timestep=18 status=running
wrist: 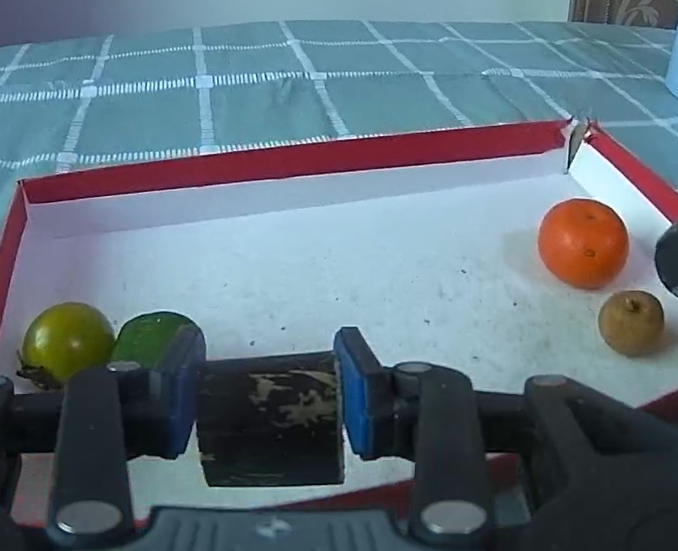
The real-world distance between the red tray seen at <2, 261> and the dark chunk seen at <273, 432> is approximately 16.3 centimeters.
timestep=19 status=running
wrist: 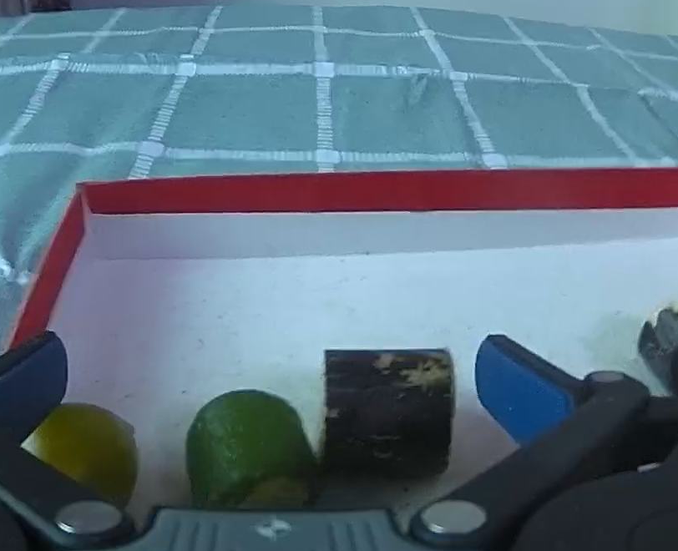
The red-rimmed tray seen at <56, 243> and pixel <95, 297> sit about 2.9 centimeters from each other.
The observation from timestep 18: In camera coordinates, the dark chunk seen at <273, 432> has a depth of 13.1 centimeters.
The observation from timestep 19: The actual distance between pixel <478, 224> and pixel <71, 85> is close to 27.6 centimeters.
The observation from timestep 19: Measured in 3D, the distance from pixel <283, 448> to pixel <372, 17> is 45.8 centimeters.
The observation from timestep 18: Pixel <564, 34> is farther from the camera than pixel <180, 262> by 36.2 centimeters.
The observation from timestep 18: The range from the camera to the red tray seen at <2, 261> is 23.0 centimeters.
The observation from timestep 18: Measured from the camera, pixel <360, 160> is 32.3 centimeters away.
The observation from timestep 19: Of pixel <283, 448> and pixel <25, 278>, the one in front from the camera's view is pixel <283, 448>.
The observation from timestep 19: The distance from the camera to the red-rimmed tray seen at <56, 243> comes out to 19.4 centimeters.
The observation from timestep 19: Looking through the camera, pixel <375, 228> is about 24.3 centimeters away.
